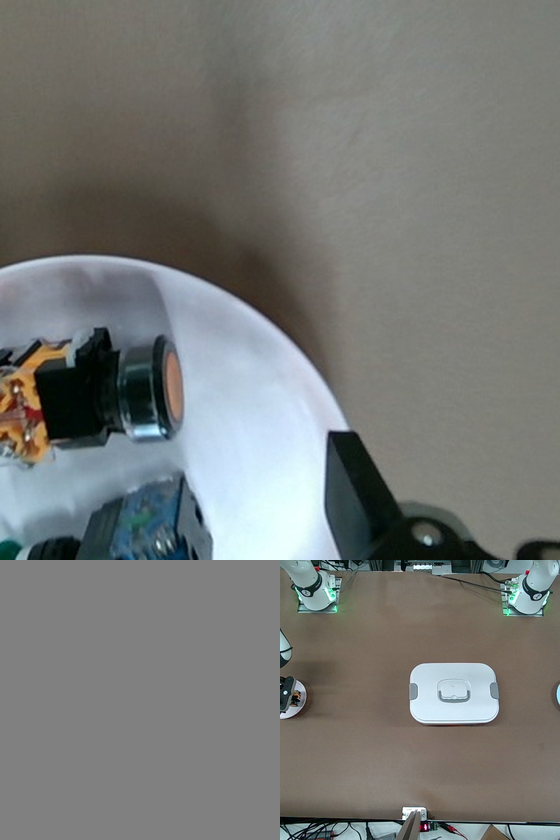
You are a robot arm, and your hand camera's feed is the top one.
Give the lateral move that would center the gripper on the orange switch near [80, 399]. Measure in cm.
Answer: left by 2.5
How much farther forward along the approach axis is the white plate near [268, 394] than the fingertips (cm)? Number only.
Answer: 5.5
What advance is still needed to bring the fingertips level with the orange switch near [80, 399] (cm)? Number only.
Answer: 3.3
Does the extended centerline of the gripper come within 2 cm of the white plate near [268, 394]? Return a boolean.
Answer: False
